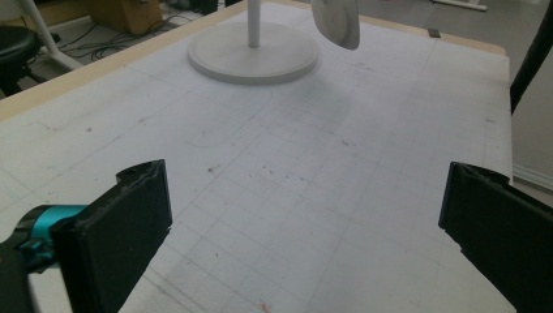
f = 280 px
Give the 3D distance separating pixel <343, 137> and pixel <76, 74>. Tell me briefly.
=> approx 384 mm
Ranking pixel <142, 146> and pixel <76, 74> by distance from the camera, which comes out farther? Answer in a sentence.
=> Pixel <76, 74> is more distant.
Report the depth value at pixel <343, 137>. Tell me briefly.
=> Depth: 320 mm.
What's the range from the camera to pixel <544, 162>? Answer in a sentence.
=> Its depth is about 1169 mm.
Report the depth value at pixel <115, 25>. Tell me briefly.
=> About 2077 mm from the camera.
